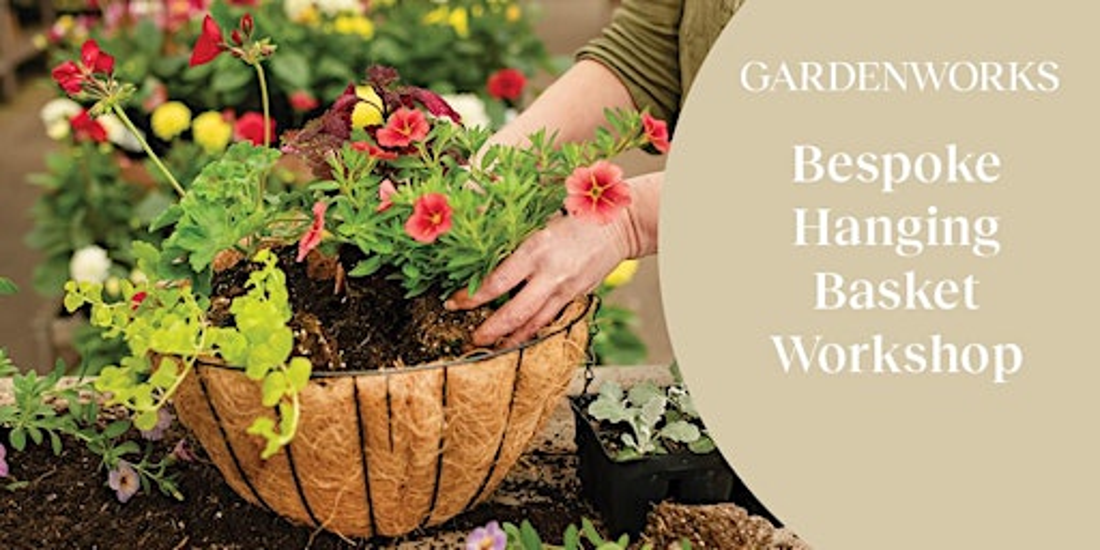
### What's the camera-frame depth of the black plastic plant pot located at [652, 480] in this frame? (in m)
1.703 m

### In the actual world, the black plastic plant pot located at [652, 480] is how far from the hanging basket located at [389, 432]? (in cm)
25.1 cm

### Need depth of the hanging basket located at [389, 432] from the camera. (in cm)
156.7 cm

